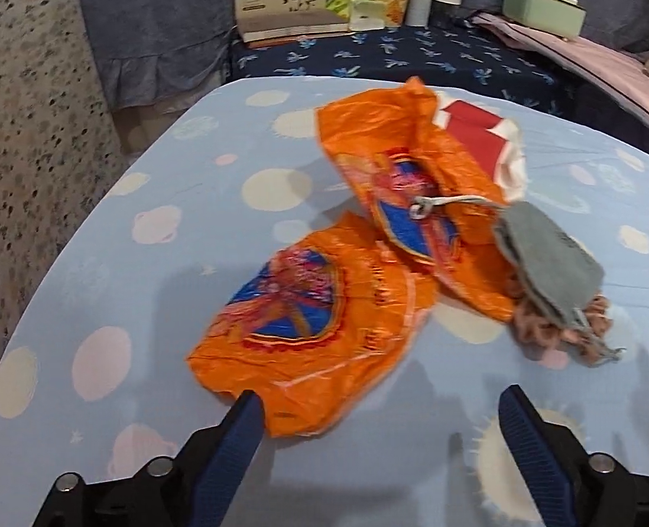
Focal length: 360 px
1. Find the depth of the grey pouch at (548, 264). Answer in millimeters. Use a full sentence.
Along the camera's viewing axis, the grey pouch at (548, 264) is 172 millimeters out.
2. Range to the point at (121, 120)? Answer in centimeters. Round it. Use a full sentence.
Looking through the camera, the point at (121, 120) is about 79 centimeters away.
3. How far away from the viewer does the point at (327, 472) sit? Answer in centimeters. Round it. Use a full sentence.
The point at (327, 472) appears at a camera distance of 14 centimeters.
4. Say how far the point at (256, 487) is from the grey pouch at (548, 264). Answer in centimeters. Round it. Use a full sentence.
As the crow flies, the point at (256, 487) to the grey pouch at (548, 264) is 19 centimeters.
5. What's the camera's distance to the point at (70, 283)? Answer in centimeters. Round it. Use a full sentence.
The camera sees the point at (70, 283) at a depth of 22 centimeters.
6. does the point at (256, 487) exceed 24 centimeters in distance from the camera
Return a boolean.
false
